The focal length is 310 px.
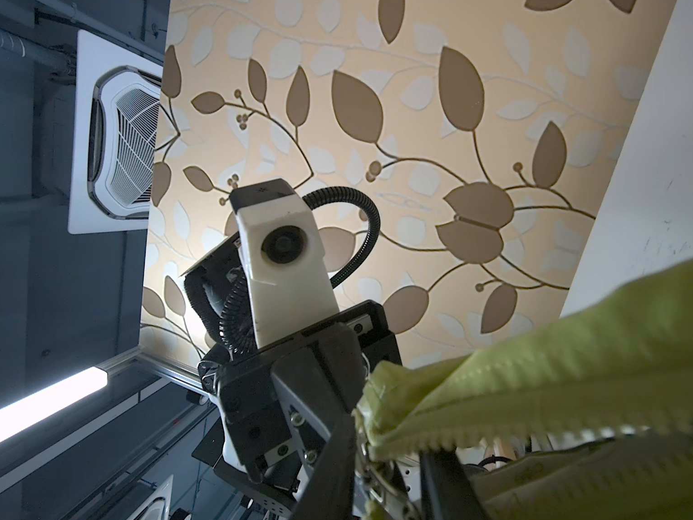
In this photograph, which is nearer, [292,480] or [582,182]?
[292,480]

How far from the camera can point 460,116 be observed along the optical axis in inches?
21.94

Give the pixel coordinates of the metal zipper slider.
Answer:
(383, 488)

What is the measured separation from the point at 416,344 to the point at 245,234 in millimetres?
581

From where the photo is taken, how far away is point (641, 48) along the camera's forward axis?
0.446 m

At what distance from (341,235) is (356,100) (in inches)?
10.34

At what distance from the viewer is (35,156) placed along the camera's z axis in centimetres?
182.7

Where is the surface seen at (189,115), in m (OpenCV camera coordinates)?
(-0.349, -0.310, 0.746)

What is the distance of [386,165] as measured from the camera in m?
0.618

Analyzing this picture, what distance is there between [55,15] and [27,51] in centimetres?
25.7

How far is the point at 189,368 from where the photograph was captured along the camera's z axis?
87.0cm

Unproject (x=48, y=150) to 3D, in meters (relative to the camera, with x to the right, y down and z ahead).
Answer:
(-1.565, -0.551, 1.857)

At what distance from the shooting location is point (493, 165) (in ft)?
1.809

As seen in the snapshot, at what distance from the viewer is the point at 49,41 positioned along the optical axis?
172.5cm

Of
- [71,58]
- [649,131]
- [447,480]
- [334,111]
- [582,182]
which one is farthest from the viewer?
[71,58]

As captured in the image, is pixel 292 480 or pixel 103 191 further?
pixel 103 191

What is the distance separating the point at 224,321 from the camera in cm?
23.9

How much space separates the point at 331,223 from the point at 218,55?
0.423m
